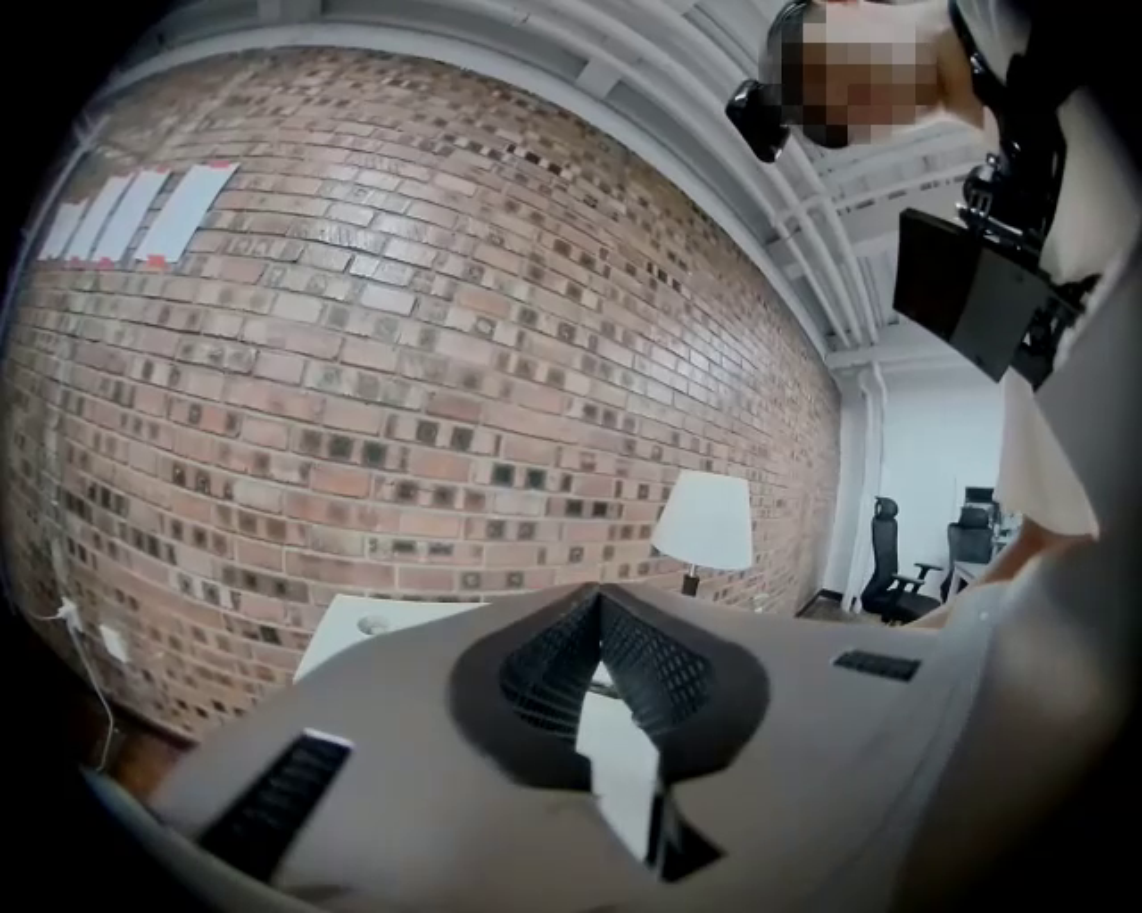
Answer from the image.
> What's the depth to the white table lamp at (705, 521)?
approx. 468 millimetres
